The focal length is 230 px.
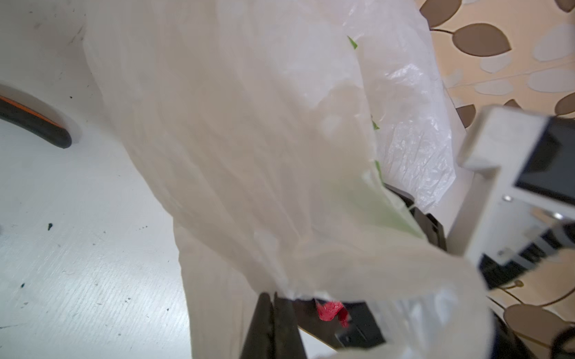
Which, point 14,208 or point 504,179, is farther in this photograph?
point 14,208

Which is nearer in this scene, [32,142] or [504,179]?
[504,179]

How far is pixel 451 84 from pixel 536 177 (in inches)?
26.84

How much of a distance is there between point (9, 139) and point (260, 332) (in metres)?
0.223

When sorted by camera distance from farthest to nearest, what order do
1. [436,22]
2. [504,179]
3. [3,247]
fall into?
[436,22]
[3,247]
[504,179]

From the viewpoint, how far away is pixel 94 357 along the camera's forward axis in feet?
0.635

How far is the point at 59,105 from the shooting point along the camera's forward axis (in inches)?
6.74

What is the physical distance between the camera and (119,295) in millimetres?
203

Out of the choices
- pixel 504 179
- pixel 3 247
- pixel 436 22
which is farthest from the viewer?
pixel 436 22

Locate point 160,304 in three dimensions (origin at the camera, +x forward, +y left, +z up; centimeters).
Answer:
(22.5, 12.7, -11.6)

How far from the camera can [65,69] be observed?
17.3 cm

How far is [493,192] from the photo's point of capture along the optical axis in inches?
4.55

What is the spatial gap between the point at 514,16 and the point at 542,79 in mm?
181

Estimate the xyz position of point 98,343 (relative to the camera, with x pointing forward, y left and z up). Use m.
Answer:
(0.195, 0.166, -0.135)

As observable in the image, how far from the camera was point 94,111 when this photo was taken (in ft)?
0.606

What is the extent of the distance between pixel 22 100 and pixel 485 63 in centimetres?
79.8

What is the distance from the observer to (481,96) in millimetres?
641

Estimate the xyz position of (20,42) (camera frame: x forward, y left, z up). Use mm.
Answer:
(157, 196, 94)

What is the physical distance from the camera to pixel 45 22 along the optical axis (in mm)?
164

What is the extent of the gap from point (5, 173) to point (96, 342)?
0.483 ft

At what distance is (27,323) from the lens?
0.548 ft

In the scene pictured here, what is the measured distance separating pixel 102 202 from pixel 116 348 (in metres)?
0.126

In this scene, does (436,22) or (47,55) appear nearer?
(47,55)
